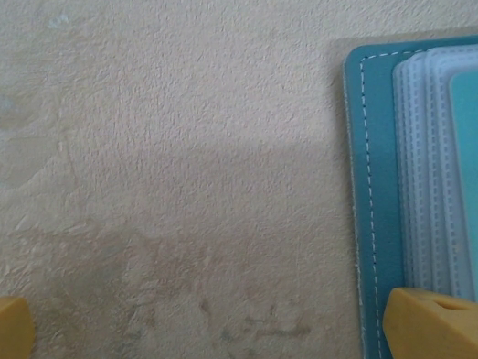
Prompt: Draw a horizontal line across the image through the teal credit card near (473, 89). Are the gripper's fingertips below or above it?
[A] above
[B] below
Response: B

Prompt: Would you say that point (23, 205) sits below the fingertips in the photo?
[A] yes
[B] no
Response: B

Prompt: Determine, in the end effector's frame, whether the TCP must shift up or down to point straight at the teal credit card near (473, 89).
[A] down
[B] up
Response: B

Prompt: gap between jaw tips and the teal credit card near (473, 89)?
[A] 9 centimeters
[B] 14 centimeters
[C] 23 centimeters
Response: A

